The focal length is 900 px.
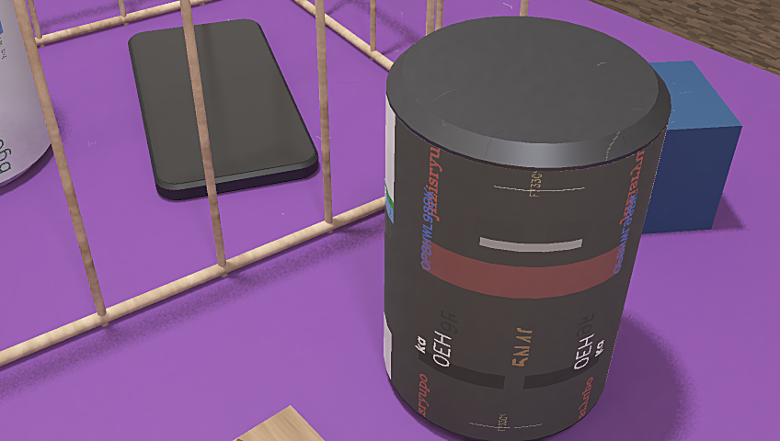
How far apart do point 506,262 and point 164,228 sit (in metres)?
0.176

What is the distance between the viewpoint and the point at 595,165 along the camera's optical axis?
0.689 feet

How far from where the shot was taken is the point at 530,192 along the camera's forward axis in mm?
212

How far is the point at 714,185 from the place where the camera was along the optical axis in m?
0.345

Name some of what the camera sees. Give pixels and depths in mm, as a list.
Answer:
- phone (235, 110): 409 mm

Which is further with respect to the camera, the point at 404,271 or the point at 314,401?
the point at 314,401

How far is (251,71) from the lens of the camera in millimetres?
437

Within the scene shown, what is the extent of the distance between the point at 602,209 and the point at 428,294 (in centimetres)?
5.4

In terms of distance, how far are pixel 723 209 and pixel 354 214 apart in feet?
0.496

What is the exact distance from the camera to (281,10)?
50.8 centimetres

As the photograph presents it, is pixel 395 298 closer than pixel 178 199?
Yes

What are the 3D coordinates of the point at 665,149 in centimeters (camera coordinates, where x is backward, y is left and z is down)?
(-33.1, -10.1, -2.6)

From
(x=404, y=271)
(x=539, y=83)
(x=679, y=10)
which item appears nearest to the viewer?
(x=539, y=83)

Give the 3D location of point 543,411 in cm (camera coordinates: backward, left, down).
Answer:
(-26.4, -4.5, 5.6)

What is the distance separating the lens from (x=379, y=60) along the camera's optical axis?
0.456m

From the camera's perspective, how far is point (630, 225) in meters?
0.233

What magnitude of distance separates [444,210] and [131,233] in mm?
172

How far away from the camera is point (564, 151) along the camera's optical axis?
0.208 meters
